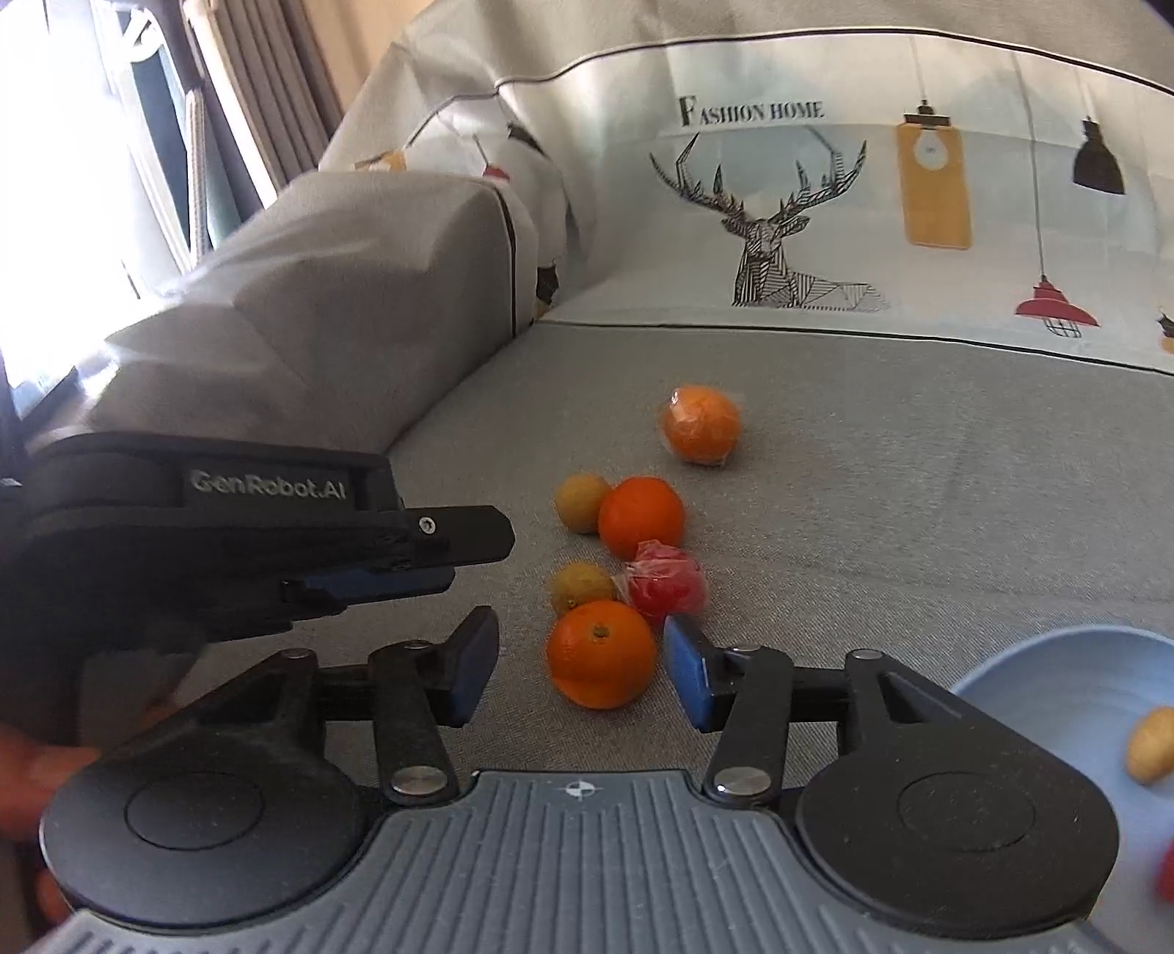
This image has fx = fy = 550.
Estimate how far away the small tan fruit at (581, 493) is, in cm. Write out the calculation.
Real span: about 2.7 cm
Edge pixels: (570, 529), (588, 473)
Apparent span = sqrt((588 - 570)^2 + (529 - 473)^2) = 59 px
Depth = focal length * real span / apparent span = 550 * 2.7 / 59 = 25.2 cm
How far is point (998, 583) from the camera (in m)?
0.18
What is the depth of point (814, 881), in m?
0.04
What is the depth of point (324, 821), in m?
0.04
